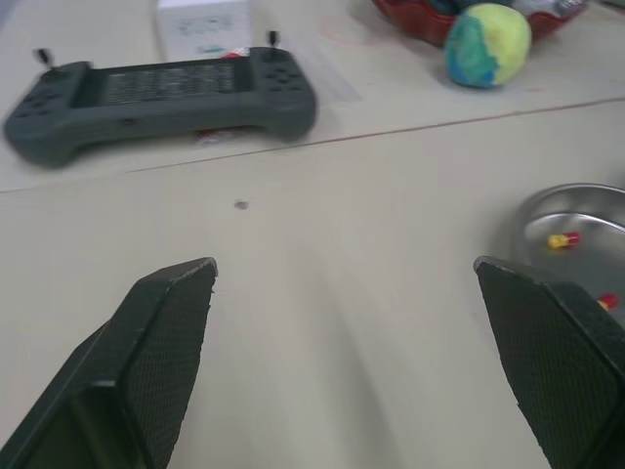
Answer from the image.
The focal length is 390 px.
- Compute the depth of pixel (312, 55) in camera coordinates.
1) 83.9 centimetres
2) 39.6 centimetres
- 2) 39.6 centimetres
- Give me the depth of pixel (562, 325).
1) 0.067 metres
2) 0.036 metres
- 1) 0.067 metres
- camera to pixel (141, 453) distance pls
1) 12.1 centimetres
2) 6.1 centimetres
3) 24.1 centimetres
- 2) 6.1 centimetres
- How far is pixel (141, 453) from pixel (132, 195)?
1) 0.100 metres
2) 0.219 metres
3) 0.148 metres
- 2) 0.219 metres
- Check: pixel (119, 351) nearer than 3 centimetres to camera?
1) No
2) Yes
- 1) No
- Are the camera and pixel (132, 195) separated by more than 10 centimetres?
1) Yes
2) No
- 1) Yes
